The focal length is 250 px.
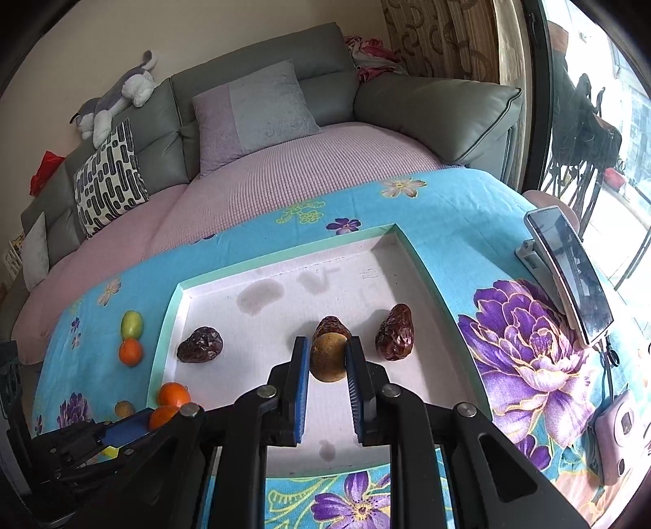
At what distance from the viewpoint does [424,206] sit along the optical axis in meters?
0.333

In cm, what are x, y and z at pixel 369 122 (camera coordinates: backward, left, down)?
(-71.8, -15.3, -53.5)

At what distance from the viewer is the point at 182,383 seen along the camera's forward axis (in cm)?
22.1

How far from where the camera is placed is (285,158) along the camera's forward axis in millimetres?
565

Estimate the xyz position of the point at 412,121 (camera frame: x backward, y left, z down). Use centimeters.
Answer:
(-51.3, -22.5, -40.2)

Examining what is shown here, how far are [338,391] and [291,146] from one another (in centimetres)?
64.5

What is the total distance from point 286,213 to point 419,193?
217 mm

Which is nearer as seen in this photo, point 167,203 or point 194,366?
point 194,366

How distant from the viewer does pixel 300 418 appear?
0.243ft

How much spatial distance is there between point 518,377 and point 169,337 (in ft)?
1.191

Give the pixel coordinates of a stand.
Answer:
(545, 276)

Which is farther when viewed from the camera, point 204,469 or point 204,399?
point 204,399

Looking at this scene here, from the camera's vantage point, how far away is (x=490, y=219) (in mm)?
284

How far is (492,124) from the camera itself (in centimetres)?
37.1

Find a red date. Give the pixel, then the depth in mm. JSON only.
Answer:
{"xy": [330, 324], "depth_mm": 204}

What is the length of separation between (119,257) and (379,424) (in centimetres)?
71.6

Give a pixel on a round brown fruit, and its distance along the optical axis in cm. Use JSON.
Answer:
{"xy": [328, 360], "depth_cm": 12.4}

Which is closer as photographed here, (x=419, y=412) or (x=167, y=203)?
(x=419, y=412)

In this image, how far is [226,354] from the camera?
0.777 ft

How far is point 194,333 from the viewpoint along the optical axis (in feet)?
0.731
